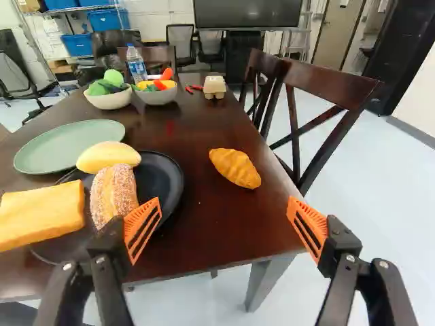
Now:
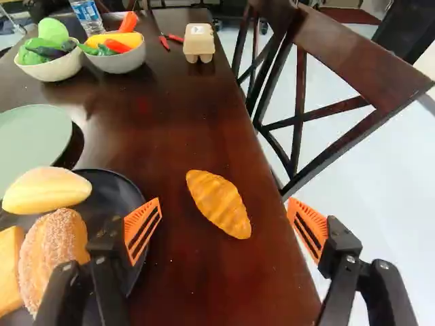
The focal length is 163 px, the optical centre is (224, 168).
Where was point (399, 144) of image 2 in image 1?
[401, 172]
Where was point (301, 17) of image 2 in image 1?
[286, 65]
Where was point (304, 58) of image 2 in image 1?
[292, 92]
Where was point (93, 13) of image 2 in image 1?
[142, 69]
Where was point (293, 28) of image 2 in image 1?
[281, 73]
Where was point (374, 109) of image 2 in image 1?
[347, 110]
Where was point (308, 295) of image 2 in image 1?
hidden
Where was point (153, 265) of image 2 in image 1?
[184, 206]
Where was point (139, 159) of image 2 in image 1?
[172, 148]
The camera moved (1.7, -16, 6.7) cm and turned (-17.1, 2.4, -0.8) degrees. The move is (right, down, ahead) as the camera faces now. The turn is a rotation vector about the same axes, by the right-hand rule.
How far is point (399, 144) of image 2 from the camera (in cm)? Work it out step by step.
Same point in image 1: (401, 172)
Lens distortion: too large to triangulate
Depth by eye ≈ 133.4 cm
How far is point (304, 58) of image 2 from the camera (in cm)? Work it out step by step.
Same point in image 1: (292, 92)
Lens distortion: small
With the camera's turn undone = (292, 92) rotated by (17.1, -2.4, 0.8) degrees = (299, 24)
Disparity in y = 24 - 58 = -34 px
Pixels from centre = 24 - 168 = -144 px
Depth = (focal length × move down - pixels from centre × move ahead) / disparity = (163 × (-16) - (-144) × 6.7) / (-34) = (-2608 - (-964.8)) / (-34) = -1643.2 / (-34) = 48.3 cm
